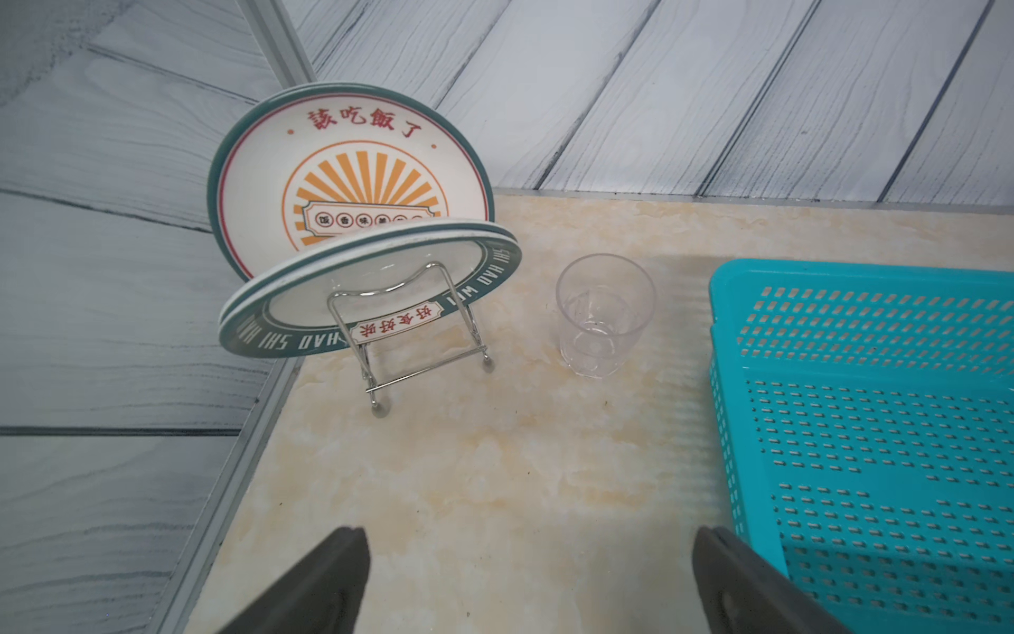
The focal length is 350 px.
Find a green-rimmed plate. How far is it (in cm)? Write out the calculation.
Position in the image: (339, 159)
Endpoints: (208, 198), (463, 137)
Size in the image = √((463 − 208)² + (198 − 137)²) = 262 px
Real size ≈ 16.7 cm
Distance from the camera = focal length × real size ÷ size in the image = 350 × 16.7 ÷ 262 = 22.3 cm
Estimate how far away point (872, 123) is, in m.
0.40
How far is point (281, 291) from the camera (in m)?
0.17
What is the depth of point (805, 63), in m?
0.36
